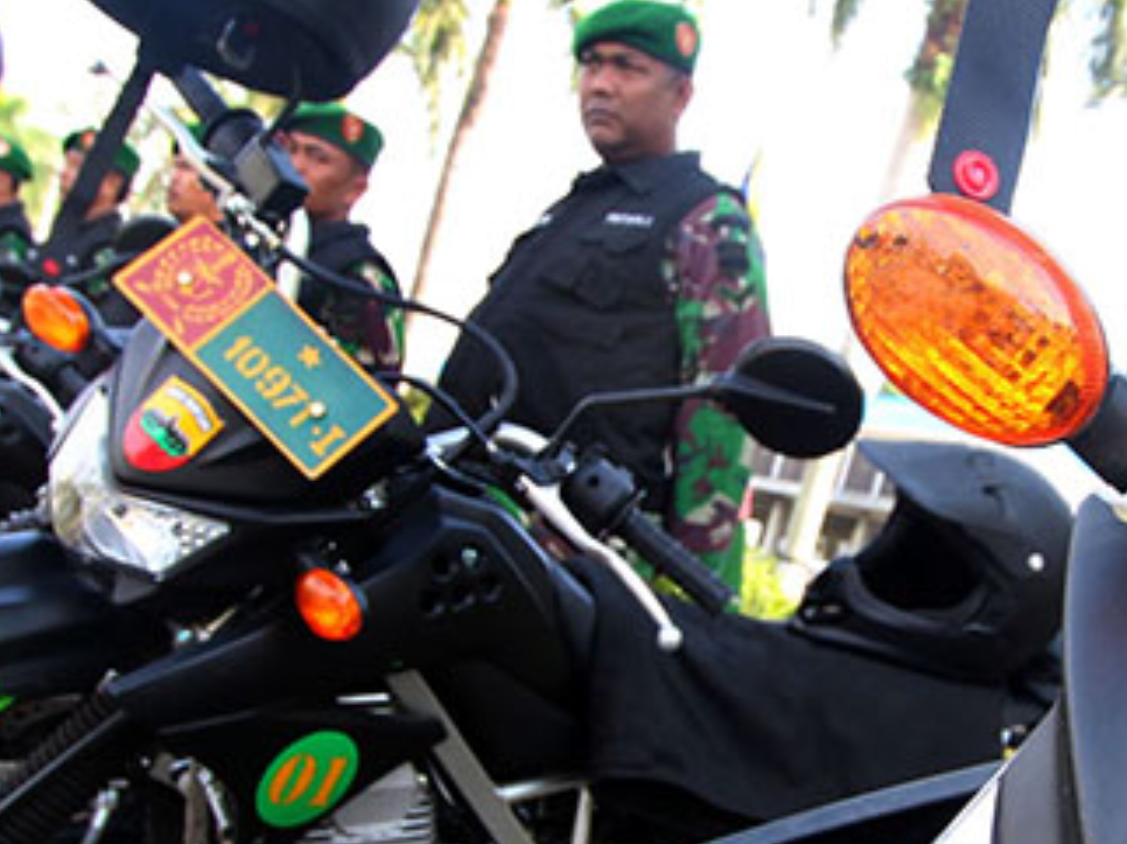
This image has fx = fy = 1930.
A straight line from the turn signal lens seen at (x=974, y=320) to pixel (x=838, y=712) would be 64.3 centimeters long.
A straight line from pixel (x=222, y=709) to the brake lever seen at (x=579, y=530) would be 22.1 centimeters long.
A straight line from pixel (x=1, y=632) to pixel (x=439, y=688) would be 24.7 centimeters long.
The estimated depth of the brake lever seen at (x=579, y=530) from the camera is 107.2 centimeters.
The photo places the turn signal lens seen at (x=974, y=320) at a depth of 55.3 centimeters.
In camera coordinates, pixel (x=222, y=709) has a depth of 107.0 centimeters.
